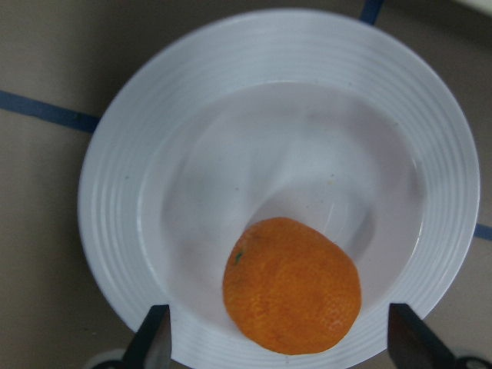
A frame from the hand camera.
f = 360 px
distance from fingertips to the orange:
0.049 m
the round plate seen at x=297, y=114 camera depth:
0.228 m
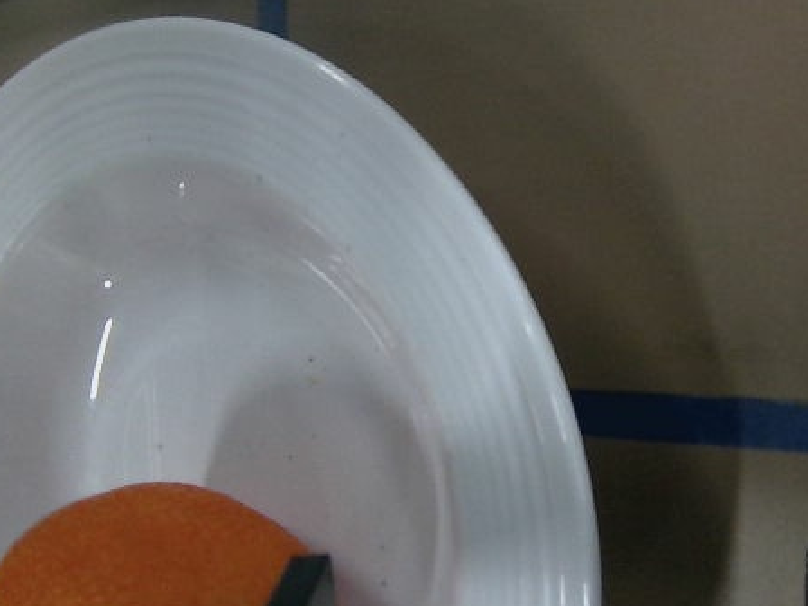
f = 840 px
distance from fingertips to the plate seen at x=204, y=267:
0.115 m
the orange camera depth:
0.160 m
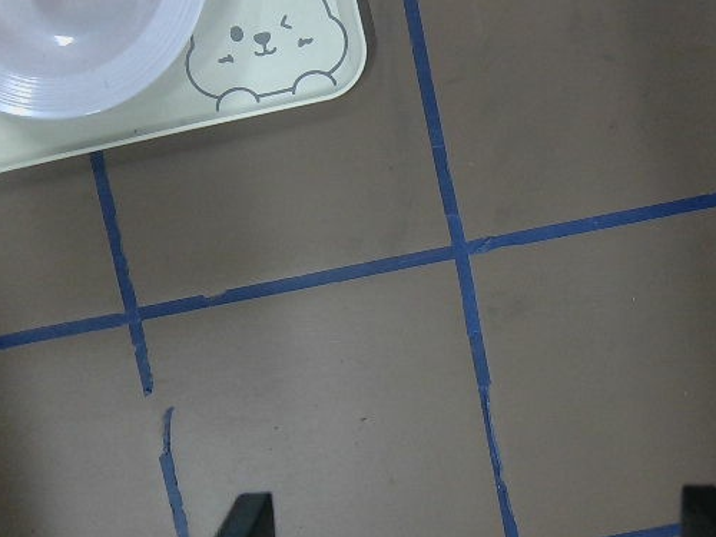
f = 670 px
distance from fingertips to the tray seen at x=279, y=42:
0.391 m
